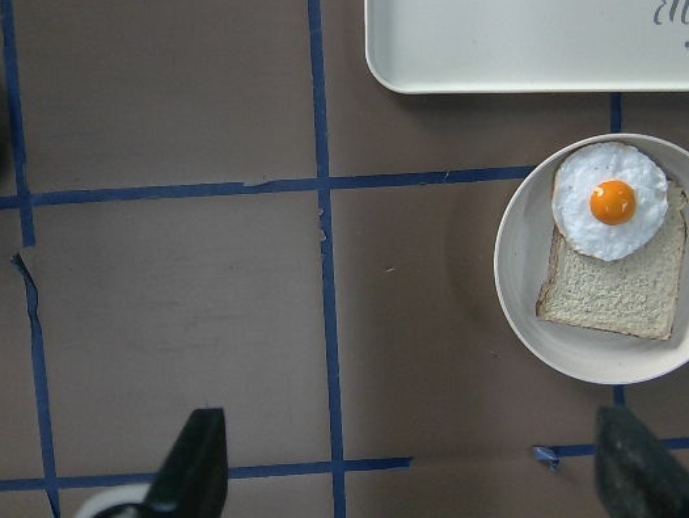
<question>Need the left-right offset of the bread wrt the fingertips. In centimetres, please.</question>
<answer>right: 20.3 centimeters</answer>
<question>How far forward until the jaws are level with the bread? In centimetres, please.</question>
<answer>about 32.3 centimeters</answer>
